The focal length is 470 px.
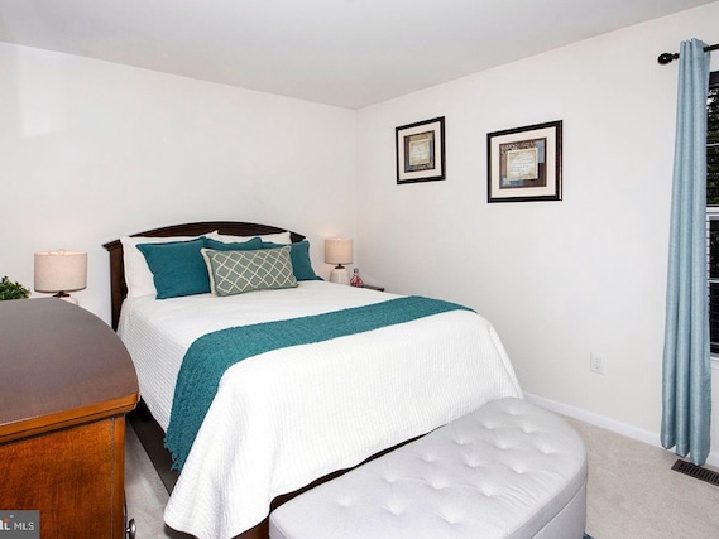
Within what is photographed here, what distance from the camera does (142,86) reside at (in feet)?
11.2

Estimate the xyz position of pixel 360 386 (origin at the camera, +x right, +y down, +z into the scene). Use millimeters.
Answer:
(5, 482, 1911)

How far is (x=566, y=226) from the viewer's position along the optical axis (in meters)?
3.07

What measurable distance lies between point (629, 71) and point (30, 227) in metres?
3.84

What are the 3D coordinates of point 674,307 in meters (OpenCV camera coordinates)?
(1.65, 0.20, 2.45)

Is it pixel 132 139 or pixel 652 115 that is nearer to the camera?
pixel 652 115

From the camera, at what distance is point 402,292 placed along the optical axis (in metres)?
4.32

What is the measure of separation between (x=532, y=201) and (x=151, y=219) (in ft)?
9.17

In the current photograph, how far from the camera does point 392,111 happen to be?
429 centimetres

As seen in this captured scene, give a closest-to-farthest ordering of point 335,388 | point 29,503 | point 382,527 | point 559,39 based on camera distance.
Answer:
point 29,503, point 382,527, point 335,388, point 559,39

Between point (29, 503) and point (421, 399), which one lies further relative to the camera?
point (421, 399)

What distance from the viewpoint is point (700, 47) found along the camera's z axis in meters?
2.36

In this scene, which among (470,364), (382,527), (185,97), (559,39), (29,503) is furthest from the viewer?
(185,97)

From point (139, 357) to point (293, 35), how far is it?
208cm

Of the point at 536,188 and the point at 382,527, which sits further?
the point at 536,188

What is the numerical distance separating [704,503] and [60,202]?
13.3 ft

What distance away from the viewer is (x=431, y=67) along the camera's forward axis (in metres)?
3.40

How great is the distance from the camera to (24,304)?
1.50 metres

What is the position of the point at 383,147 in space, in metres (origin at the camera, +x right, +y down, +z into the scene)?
(0.23, -1.16, 4.41)

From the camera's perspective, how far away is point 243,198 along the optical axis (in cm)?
400

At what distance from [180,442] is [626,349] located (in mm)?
2542

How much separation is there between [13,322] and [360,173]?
376 cm

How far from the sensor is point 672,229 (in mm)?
2453
